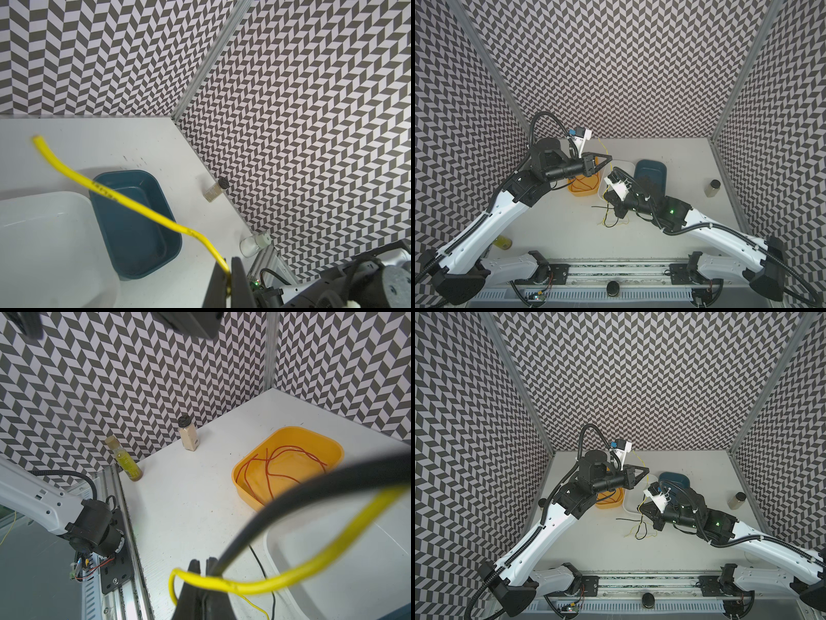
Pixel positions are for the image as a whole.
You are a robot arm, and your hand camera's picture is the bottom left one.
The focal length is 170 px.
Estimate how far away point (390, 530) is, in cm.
31.7
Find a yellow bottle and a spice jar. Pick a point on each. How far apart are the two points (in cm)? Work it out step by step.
Yellow bottle: at (126, 461), depth ≈ 54.5 cm
Spice jar: at (189, 434), depth ≈ 57.2 cm
Offset across the image ≈ 21.8 cm
Depth offset = 57.2 - 54.5 = 2.7 cm
Total distance = sqrt(offset across the image^2 + depth offset^2) = sqrt(21.8^2 + 2.7^2) = 22.0 cm
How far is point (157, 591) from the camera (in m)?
0.365
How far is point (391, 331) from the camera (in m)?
0.392
